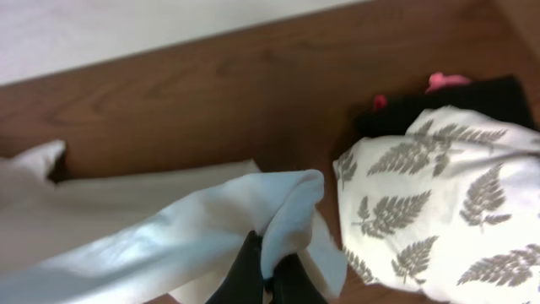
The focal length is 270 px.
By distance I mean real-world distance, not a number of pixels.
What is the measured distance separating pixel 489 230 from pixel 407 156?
11.7 cm

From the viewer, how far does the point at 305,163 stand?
1.443 feet

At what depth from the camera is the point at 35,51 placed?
1.602 feet

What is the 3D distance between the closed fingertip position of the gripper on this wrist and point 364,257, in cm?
30.1

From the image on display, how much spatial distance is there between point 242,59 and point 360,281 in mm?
421

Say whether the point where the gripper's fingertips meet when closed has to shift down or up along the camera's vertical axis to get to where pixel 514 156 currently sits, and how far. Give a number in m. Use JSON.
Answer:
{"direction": "up", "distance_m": 0.028}

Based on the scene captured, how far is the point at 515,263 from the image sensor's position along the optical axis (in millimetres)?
298

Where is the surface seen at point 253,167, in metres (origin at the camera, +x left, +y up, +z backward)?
(0.022, -0.027, -0.439)

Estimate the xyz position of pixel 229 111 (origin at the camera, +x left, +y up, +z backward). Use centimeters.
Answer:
(6.8, 7.0, -48.5)

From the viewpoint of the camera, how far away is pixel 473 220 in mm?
308

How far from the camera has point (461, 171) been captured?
31.2 centimetres

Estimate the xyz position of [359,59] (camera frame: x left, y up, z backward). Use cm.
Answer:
(-16.9, 16.8, -50.3)

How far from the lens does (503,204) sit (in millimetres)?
297

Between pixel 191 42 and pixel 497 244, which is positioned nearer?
pixel 497 244

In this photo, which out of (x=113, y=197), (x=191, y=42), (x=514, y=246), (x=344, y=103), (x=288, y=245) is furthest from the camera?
(x=191, y=42)

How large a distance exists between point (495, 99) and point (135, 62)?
0.59 meters

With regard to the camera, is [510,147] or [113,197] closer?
[510,147]

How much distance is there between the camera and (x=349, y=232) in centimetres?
35.8

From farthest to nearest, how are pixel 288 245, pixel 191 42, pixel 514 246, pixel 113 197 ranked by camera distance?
pixel 191 42 → pixel 113 197 → pixel 514 246 → pixel 288 245

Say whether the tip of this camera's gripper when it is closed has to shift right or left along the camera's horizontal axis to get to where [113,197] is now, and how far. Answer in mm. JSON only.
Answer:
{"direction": "left", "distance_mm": 242}

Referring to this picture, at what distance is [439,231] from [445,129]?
123mm

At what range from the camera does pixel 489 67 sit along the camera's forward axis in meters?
0.47

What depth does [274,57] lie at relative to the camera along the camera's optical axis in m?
0.52

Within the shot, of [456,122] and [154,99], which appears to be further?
[154,99]

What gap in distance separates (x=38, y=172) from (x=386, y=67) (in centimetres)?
62.9

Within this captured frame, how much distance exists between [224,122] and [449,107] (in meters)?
0.33

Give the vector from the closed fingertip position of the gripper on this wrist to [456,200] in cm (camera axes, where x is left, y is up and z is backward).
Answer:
(-21.9, -2.3, -21.8)
